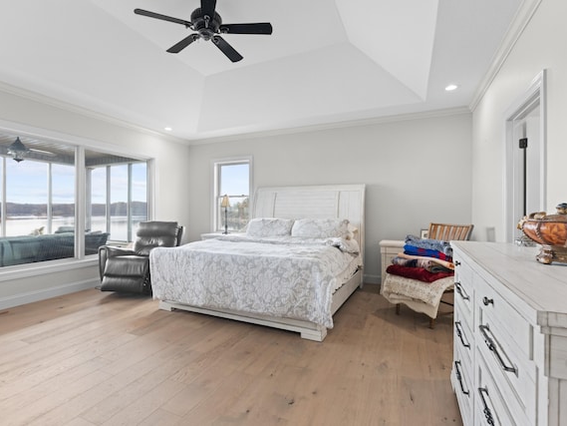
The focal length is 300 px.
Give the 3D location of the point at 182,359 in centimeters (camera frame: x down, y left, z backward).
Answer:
(118, 81, -235)

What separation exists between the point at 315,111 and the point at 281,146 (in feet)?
3.68

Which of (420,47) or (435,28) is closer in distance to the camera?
(435,28)

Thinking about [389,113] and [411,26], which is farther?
[389,113]

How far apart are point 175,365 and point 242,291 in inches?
35.5

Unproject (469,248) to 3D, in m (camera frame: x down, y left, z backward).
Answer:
(0.19, -0.97, -1.60)

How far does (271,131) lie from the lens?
5457mm

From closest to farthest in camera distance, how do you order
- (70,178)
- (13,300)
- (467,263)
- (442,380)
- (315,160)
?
(467,263) → (442,380) → (13,300) → (70,178) → (315,160)

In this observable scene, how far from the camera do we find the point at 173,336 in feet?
9.05

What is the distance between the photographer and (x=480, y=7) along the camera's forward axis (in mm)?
2223

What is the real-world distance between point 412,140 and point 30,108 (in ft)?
17.2

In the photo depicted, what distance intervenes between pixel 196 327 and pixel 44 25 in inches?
128

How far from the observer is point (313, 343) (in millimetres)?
2687

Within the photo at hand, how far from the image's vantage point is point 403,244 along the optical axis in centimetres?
408

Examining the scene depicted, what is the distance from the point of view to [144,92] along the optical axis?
157 inches

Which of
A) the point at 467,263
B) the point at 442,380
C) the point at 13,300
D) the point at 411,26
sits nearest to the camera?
the point at 467,263

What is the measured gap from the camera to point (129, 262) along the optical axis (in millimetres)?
3859

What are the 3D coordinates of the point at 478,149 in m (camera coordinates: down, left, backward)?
(-0.81, -2.46, -3.89)

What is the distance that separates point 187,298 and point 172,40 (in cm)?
288

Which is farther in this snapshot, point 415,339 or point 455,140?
point 455,140

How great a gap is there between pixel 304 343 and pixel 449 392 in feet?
3.71

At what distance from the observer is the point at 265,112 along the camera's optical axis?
466 centimetres

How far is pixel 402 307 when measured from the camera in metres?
3.71
